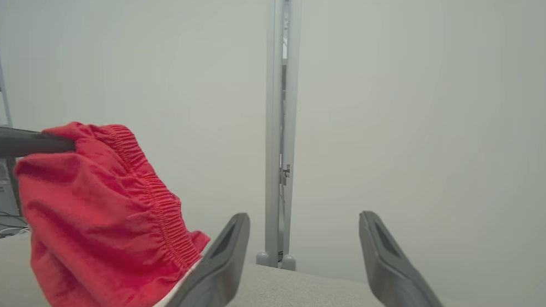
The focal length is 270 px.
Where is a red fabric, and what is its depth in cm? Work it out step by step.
Pixel: (116, 248)
Opposite edges: (43, 154), (153, 303)
Size in pixels = √((153 − 43)² + (303 − 154)²) = 185 px
Real size ≈ 12.3 cm
Depth = focal length × real size / size in pixels = 270 × 12.3 / 185 = 18.0 cm
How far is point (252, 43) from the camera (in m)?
0.659
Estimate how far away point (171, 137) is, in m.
0.764
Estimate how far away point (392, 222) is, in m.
0.655
